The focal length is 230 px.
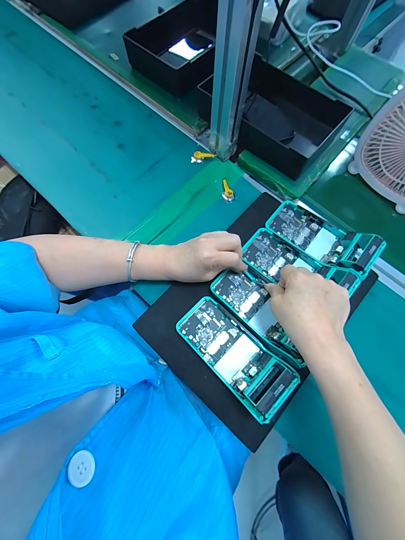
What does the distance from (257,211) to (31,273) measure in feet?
1.201

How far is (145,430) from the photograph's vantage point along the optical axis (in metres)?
0.219

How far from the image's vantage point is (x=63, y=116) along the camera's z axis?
514mm

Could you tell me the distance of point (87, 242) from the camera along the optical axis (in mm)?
359

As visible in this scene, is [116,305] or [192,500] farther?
[116,305]

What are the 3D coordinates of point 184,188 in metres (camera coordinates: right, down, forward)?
(-0.036, -0.160, 0.457)

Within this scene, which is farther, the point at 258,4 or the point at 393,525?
the point at 258,4

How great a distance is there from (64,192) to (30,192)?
0.493ft

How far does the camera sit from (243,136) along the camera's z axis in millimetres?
457

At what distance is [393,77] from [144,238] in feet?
2.300

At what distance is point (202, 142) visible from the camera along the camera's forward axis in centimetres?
48.8

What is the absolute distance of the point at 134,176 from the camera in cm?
46.1

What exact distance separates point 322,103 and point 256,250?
32.9cm

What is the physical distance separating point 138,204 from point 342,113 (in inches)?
16.81

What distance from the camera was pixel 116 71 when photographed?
0.560 metres

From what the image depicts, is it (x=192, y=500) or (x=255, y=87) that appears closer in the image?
(x=192, y=500)

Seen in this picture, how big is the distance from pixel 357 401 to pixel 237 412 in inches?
6.80

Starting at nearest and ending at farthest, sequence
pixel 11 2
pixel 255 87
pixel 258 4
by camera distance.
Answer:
pixel 258 4 < pixel 255 87 < pixel 11 2

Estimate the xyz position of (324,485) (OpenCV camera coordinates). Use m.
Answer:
(0.281, 0.497, 0.538)

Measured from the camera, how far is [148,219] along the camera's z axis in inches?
16.97

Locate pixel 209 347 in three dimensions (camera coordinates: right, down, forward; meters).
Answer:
(0.010, 0.118, 0.354)

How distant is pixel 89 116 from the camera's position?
20.04 inches

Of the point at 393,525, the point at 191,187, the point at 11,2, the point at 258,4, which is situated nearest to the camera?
the point at 393,525
